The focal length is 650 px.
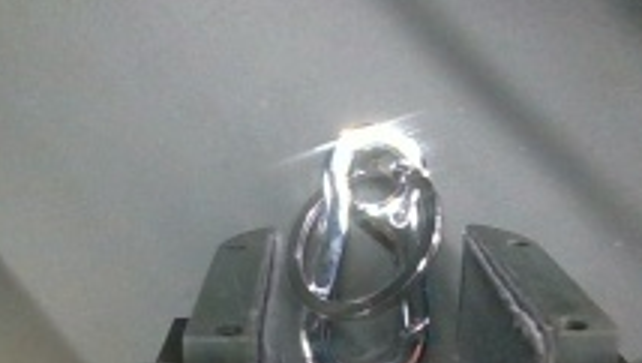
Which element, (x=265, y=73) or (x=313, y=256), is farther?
(x=265, y=73)

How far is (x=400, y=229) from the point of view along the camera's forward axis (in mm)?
105

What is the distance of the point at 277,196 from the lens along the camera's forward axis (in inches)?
4.86

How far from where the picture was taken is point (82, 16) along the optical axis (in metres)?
0.130

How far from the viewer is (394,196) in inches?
4.23

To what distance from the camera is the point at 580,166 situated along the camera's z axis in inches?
4.94

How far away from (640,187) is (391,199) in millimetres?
53

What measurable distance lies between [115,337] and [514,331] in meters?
0.078

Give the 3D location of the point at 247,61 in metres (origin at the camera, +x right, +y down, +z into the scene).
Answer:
(-0.014, -0.023, 0.129)

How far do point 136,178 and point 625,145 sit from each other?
94 millimetres

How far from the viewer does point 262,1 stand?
13.0 cm

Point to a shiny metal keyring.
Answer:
(361, 280)

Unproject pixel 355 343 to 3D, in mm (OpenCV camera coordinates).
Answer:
(6, 26, 104)

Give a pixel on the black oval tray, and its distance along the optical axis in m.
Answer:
[52,64], 0.129 m

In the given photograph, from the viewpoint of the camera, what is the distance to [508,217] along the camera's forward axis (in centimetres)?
12.5

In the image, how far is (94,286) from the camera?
0.124 meters

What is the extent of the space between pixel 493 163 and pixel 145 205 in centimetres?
6.7
